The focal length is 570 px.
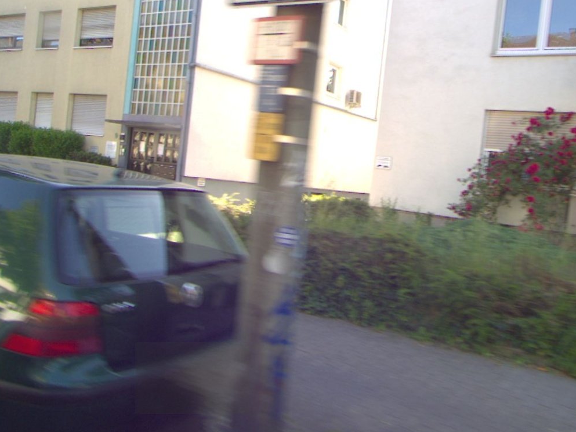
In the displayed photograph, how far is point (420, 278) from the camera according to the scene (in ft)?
19.8

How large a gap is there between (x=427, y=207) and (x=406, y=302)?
25.2 ft

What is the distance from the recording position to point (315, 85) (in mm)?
2488

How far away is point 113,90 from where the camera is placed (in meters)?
18.1

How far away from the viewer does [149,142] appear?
1782 centimetres

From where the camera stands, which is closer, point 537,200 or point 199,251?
point 199,251

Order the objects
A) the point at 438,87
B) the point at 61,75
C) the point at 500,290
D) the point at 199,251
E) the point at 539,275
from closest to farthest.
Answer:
1. the point at 199,251
2. the point at 500,290
3. the point at 539,275
4. the point at 438,87
5. the point at 61,75

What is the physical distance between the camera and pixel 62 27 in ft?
63.8

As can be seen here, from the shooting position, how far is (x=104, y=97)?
18623 millimetres

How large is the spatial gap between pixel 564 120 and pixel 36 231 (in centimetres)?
1144

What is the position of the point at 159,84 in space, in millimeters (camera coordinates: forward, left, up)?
(18661, 4170, 4124)

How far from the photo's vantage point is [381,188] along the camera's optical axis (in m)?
13.9

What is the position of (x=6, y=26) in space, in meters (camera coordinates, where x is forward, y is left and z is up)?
(21.59, 10.63, 6.91)

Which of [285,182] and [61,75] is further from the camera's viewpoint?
[61,75]

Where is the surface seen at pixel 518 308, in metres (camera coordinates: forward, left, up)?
(5.95, -2.40, -0.92)

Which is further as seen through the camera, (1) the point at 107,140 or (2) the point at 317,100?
(1) the point at 107,140

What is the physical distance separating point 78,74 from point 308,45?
18342mm

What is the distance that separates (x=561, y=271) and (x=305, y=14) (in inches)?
218

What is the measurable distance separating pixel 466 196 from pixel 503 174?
1.27 m

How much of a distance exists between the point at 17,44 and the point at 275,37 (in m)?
22.1

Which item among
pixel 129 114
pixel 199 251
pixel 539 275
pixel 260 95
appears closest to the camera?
pixel 260 95

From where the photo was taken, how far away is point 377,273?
20.1 ft

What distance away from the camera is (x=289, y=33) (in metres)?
2.38
